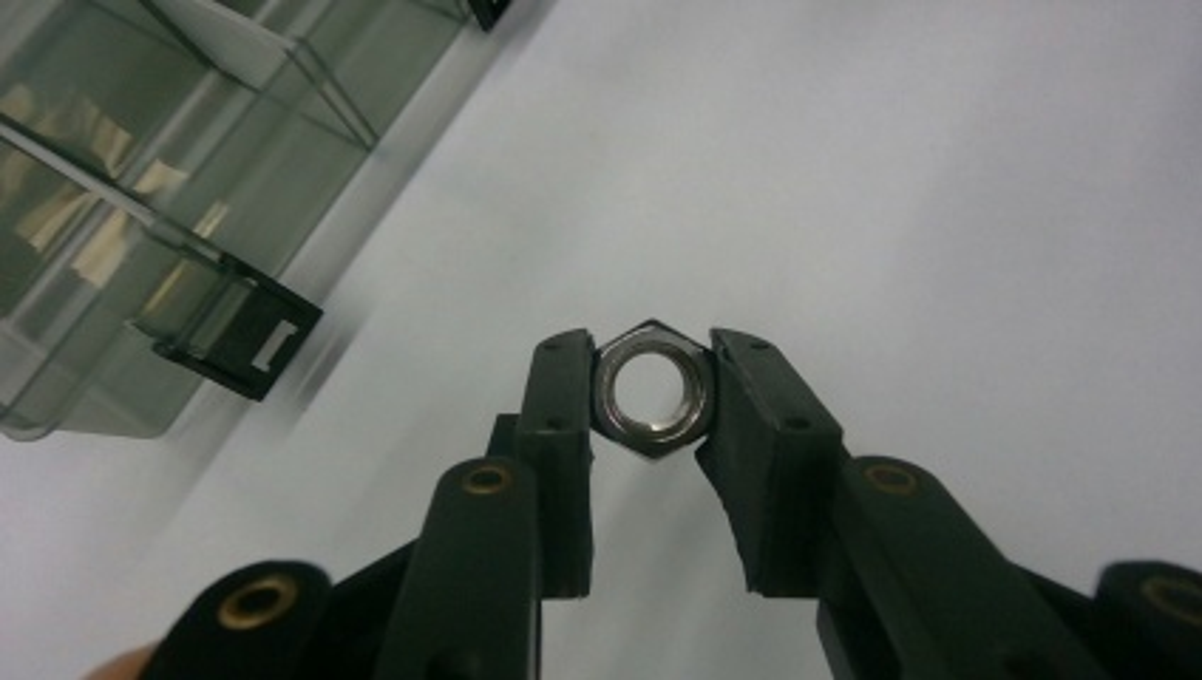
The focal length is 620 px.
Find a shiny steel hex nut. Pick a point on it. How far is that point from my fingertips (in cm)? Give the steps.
Where the fingertips would meet: at (653, 381), depth ≈ 11.4 cm
Shiny steel hex nut: at (653, 440), depth ≈ 9.1 cm
Forward = object depth - fingertip depth = 9.1 - 11.4 = -2.3 cm
Right of the fingertips ≈ -0.2 cm
Down from the fingertips ≈ 0.7 cm
Distance = √(forward² + right² + down²) = √((-2.3)² + (-0.2)² + 0.7²) = 2.4 cm
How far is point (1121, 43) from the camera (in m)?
0.162
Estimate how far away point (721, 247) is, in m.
0.158
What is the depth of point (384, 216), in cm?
16.9
